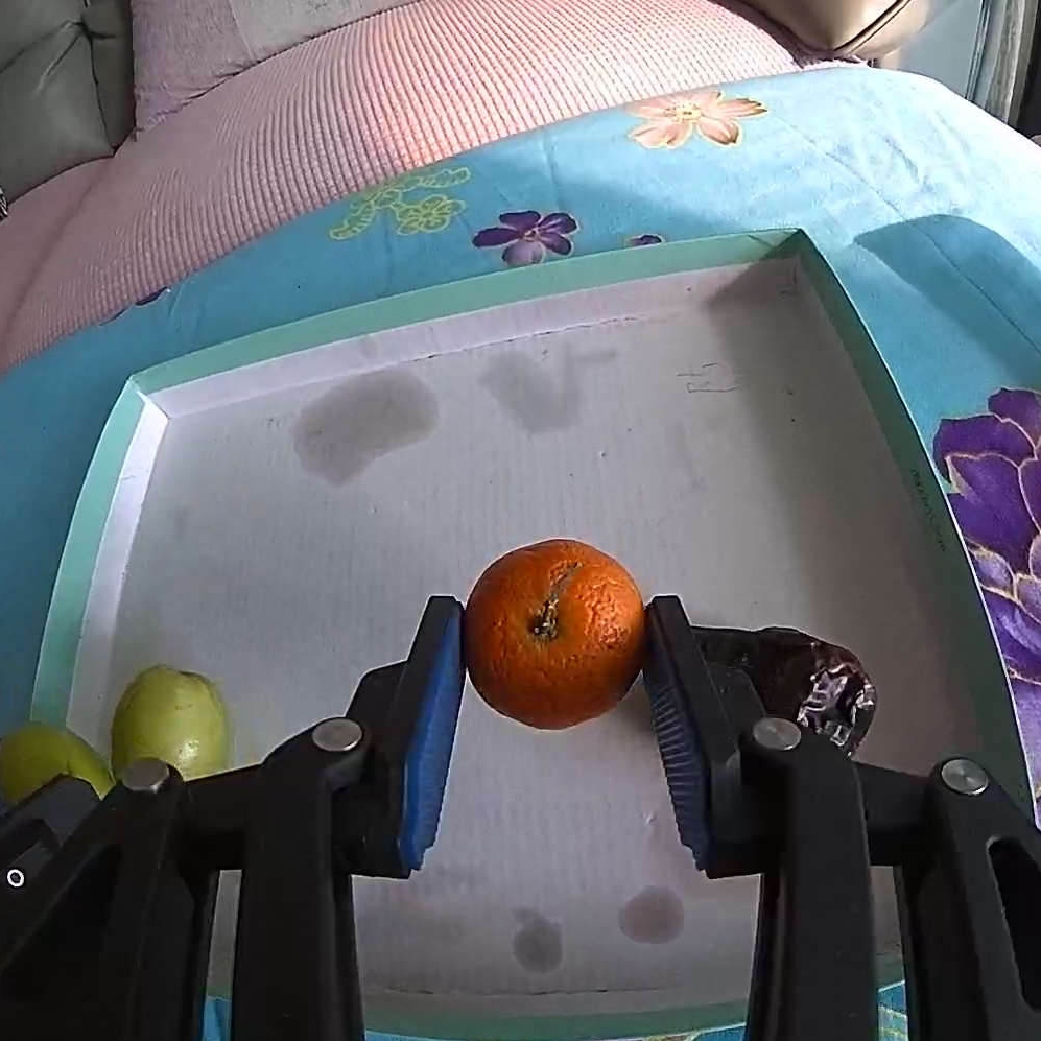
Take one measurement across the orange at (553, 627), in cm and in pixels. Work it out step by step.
Physical span ≈ 3.5 cm
Edges: (553, 540), (553, 728)
Span in the image = 728 - 540 = 188 px
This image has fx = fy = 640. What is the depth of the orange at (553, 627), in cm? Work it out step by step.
Depth = focal length · physical span / span in the image = 640 · 3.5 / 188 = 11.9 cm
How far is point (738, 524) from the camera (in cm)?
18.6
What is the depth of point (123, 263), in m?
0.39
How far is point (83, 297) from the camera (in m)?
0.39
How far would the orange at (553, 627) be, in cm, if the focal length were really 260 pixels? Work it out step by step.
Depth = focal length · physical span / span in the image = 260 · 3.5 / 188 = 4.8 cm
